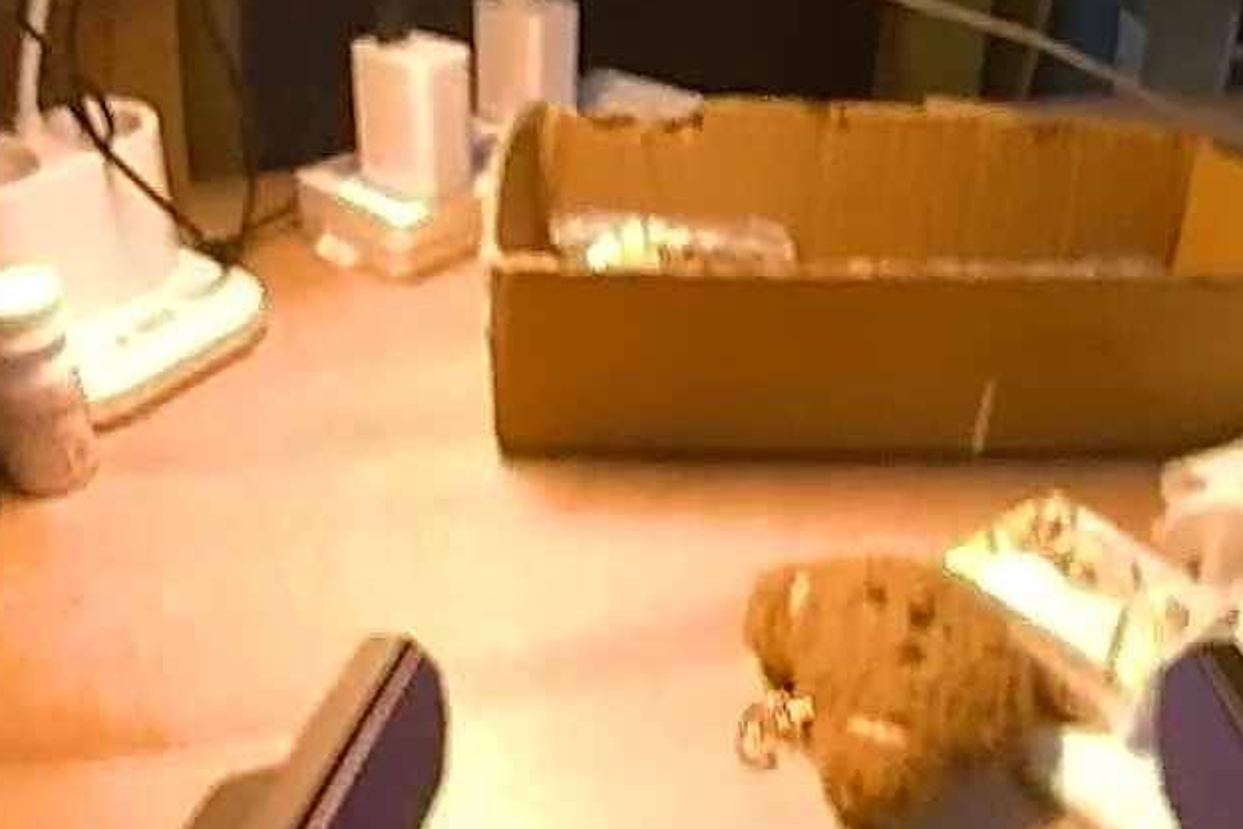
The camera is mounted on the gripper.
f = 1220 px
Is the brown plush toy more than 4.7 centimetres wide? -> Yep
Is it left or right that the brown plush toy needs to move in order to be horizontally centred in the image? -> left
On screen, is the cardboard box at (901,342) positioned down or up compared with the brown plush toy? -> up
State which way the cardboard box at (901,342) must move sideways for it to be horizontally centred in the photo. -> left
